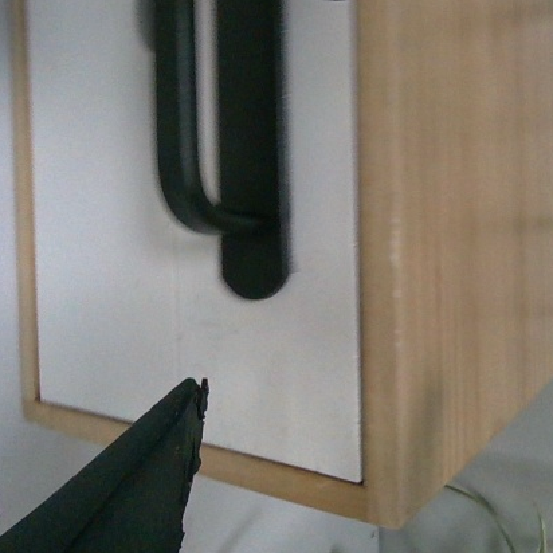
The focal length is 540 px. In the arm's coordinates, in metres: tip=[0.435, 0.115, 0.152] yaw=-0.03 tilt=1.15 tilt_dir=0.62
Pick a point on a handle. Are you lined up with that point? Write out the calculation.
Handle: pixel (250, 108)
Going straight down, the gripper lands at: (299, 370)
Offset right in the picture ≈ 0.029 m, ignoring height (the point only appears left of the landing spot because of the viewpoint)
Offset up in the picture ≈ 0.071 m
Picture right, in the arm's axes = (cos(yaw), sin(yaw)) = (cos(-0.03), sin(-0.03)) = (1.000, -0.030)
Picture up, in the arm's axes = (-sin(yaw), cos(yaw)) = (0.030, 1.000)
Move = offset right * picture right + offset up * picture up = 0.029 * (1.000, -0.030) + 0.071 * (0.030, 1.000) = (0.031, 0.070) m
Goal = tip + move = (0.435, 0.115) + (0.031, 0.070) = (0.466, 0.185) m
Length of the move = sqrt(0.031^2 + 0.070^2) = 0.077 m
Lined up (within 0.02 m)? 0.077 >= 0.02, so no
